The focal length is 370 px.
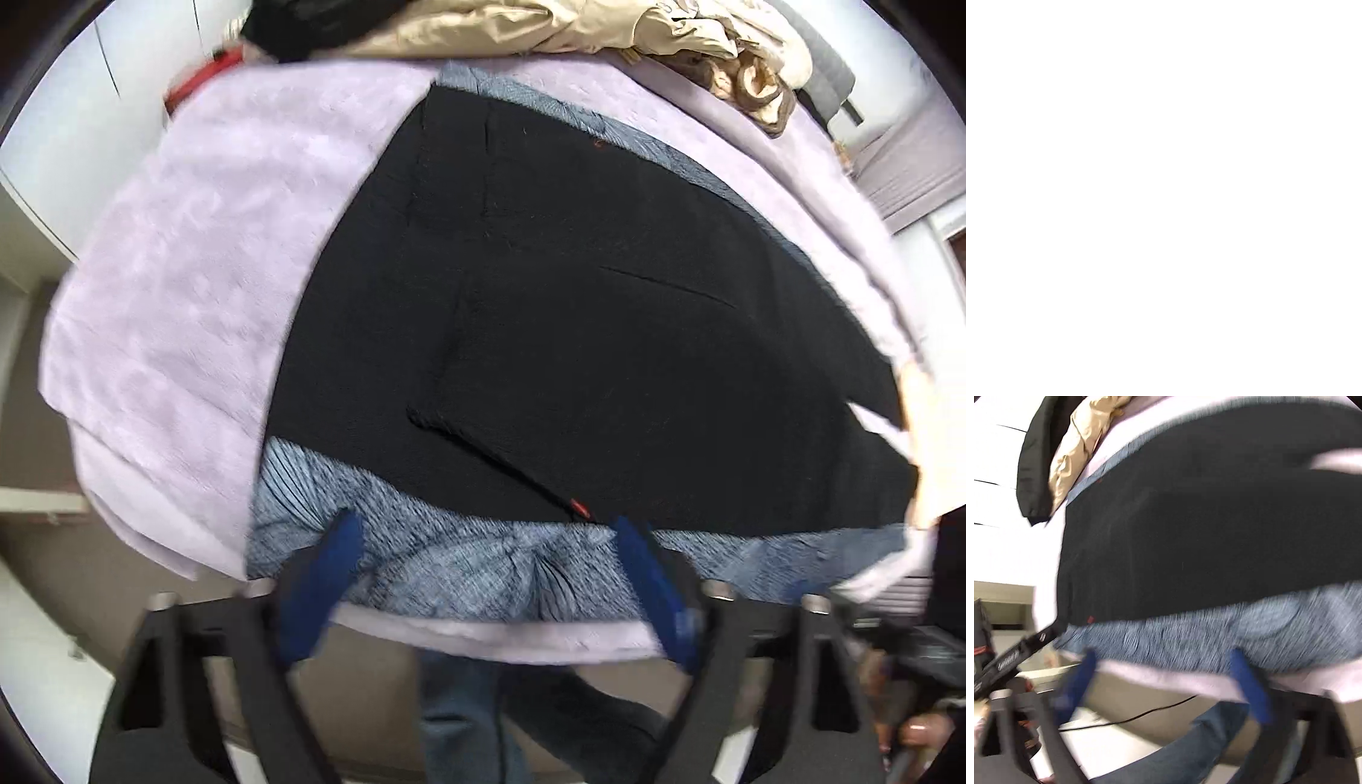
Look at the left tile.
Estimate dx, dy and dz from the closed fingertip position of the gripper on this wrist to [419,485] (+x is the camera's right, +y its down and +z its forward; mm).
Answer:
(-26, -5, 15)

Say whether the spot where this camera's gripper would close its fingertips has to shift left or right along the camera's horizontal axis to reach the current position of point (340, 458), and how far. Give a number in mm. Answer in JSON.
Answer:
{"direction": "left", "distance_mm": 57}

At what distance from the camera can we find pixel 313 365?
0.15 m

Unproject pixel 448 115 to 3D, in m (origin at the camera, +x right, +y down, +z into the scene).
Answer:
(-0.025, -0.201, 0.194)

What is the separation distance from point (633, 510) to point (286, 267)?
20.9 cm

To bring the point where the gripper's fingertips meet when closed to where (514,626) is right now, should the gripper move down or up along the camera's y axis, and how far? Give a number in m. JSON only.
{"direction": "down", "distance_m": 0.065}

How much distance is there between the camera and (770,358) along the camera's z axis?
0.21m

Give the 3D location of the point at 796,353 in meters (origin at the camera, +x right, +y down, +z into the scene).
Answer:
(0.264, -0.048, 0.231)

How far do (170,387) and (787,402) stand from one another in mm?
380

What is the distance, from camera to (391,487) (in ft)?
0.47

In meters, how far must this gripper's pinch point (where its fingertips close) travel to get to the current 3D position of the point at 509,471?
0.03

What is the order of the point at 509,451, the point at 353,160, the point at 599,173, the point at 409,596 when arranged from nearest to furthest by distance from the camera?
the point at 409,596 < the point at 509,451 < the point at 353,160 < the point at 599,173

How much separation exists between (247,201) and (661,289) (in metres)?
0.26

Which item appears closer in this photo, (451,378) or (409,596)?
(409,596)

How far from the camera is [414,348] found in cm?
15.9

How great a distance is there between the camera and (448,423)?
0.506 ft

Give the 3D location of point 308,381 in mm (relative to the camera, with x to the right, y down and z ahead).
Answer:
(-74, -12, 143)

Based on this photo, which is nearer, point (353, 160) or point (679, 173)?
point (353, 160)

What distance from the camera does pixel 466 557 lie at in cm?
14.2

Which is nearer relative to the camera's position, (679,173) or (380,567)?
(380,567)

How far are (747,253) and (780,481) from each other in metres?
0.19

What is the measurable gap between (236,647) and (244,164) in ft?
0.85

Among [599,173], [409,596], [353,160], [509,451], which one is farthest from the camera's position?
[599,173]

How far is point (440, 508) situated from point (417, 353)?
6.6 centimetres

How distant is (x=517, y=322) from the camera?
0.567ft

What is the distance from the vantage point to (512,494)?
0.15 metres

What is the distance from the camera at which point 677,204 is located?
0.23m
